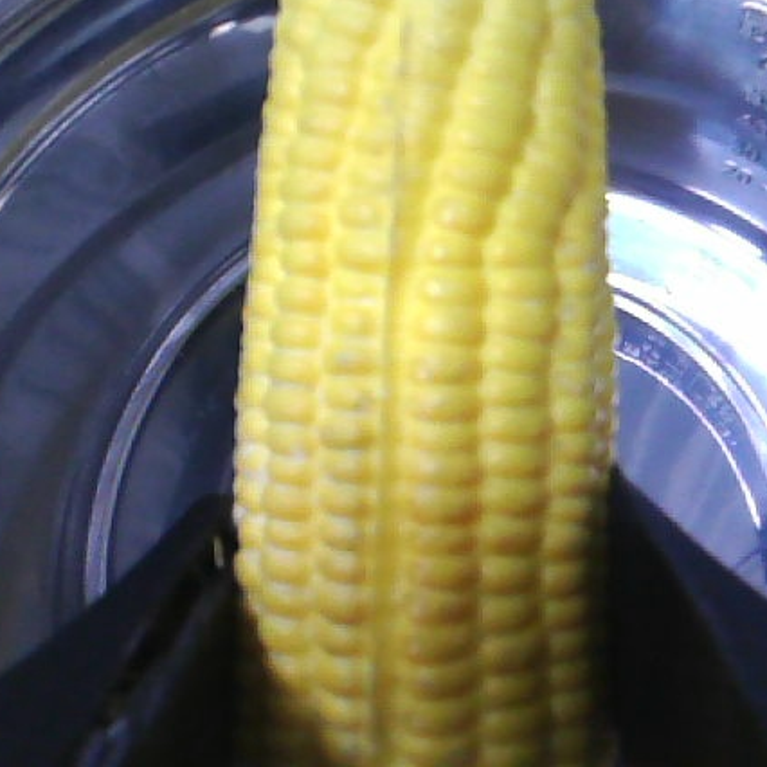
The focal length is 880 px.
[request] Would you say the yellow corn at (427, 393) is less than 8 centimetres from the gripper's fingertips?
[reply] yes
